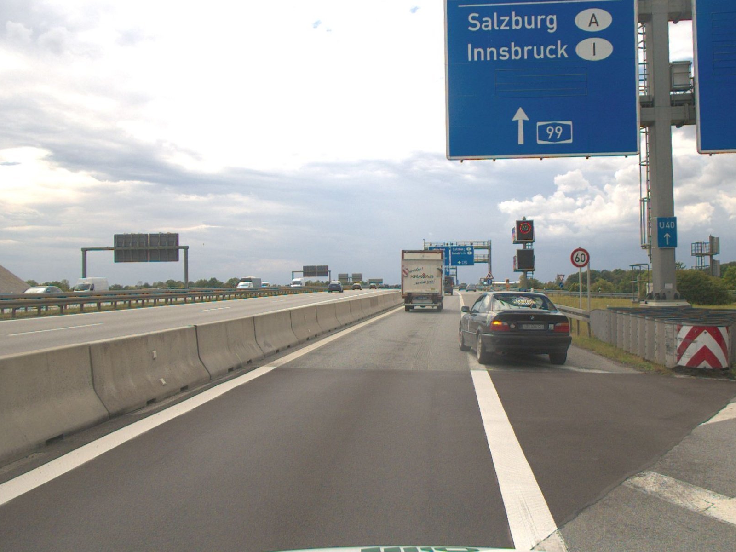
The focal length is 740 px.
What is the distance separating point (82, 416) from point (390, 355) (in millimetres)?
8890

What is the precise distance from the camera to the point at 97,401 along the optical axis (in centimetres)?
799

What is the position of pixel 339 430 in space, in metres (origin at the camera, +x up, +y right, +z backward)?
(-1.53, -0.30, -7.73)

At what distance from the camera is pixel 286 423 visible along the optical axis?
820cm

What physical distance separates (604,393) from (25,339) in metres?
15.9

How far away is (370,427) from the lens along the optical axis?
7968mm

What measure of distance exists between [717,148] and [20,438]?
20.9m

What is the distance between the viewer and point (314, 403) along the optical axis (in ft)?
31.2

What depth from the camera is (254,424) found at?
26.2ft

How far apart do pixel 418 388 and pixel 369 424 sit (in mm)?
2827

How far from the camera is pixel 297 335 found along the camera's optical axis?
18.6 m

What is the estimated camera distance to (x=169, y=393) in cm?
971

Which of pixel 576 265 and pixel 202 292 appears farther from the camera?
pixel 202 292

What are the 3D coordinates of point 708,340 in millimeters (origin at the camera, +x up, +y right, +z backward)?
(-1020, 5659, -12252)

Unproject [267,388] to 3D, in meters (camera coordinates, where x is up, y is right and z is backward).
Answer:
(-1.54, -1.45, -10.79)

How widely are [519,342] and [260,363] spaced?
15.9 ft

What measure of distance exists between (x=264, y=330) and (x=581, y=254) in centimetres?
1719

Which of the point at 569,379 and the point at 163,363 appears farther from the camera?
the point at 569,379

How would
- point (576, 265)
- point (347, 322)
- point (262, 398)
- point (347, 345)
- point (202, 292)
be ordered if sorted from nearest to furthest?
point (262, 398) → point (347, 345) → point (347, 322) → point (576, 265) → point (202, 292)

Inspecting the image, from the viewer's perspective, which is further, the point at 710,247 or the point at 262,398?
the point at 710,247

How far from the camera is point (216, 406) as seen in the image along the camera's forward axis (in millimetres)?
9110

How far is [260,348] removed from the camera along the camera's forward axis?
1490 centimetres

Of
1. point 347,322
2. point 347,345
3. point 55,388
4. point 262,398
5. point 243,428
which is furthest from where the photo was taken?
point 347,322
